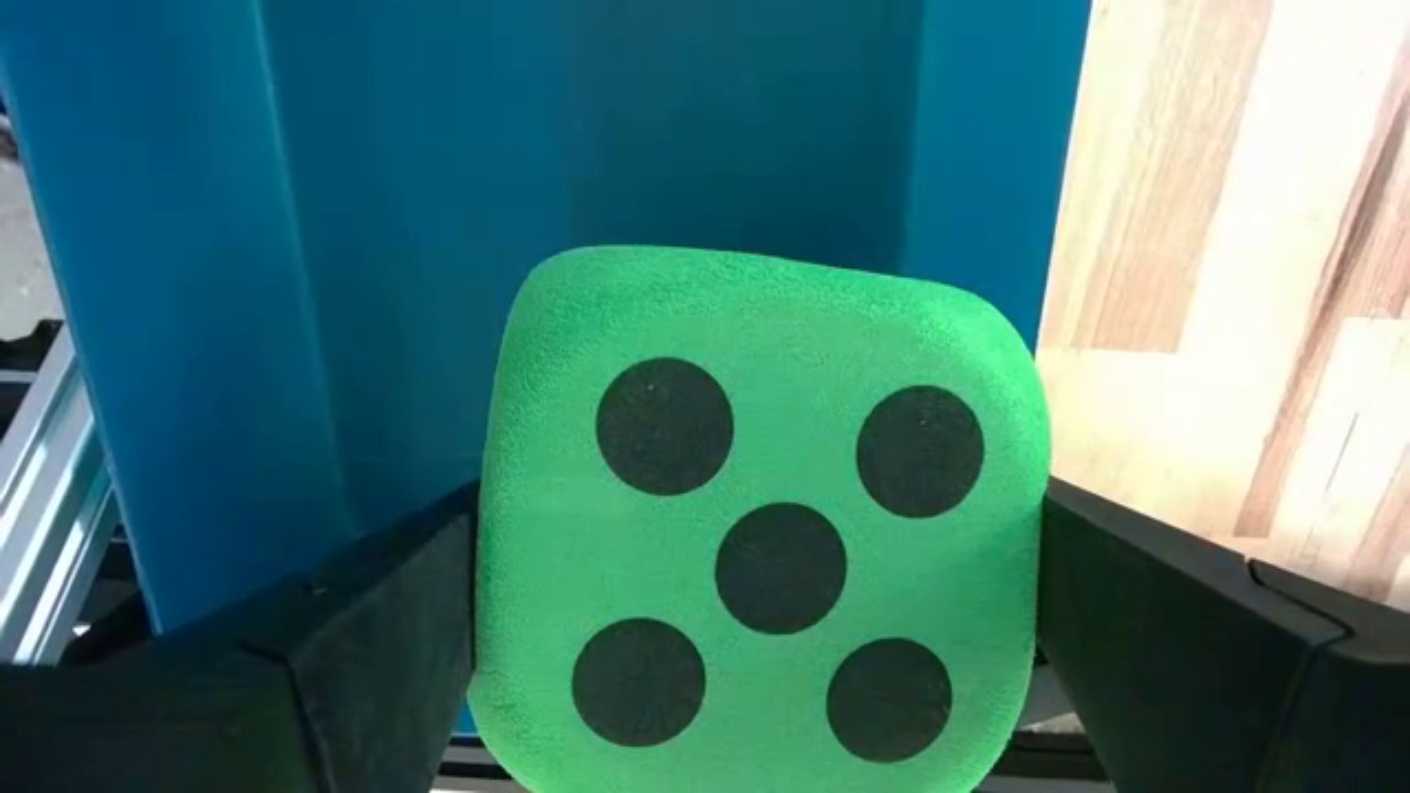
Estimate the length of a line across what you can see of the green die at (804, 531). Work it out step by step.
Actual span: about 7.3 cm
Edges: (483, 513), (1037, 545)
Apparent span = sqrt((1037 - 483)^2 + (545 - 513)^2) = 555 px
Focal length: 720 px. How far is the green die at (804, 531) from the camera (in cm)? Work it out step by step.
Depth = focal length * actual span / apparent span = 720 * 7.3 / 555 = 9.5 cm
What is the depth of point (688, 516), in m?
0.091
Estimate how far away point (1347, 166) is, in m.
0.185
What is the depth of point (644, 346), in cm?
8.9
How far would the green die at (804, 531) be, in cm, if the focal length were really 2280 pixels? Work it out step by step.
Depth = focal length * actual span / apparent span = 2280 * 7.3 / 555 = 30.0 cm
